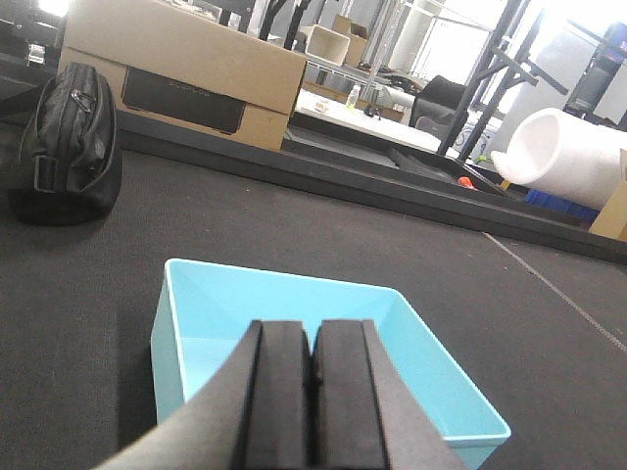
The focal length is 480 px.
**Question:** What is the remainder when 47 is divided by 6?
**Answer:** The remainder is 5

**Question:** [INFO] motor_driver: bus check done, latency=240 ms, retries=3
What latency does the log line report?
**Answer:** The log line reports a latency of 240 ms.

**Question:** How much distance separates the camera from the black fabric bag located at (x=64, y=147)?
**Answer:** 65.7 cm.

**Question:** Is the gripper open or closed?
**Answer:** Almost fully closed

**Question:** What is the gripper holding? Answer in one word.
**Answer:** Nothing

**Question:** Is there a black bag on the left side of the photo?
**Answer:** Yes, there is a black bag on the left.

**Question:** I'd like the distance from the camera to the long brown cardboard box located at (x=187, y=69).
**Answer:** 102.5 cm.

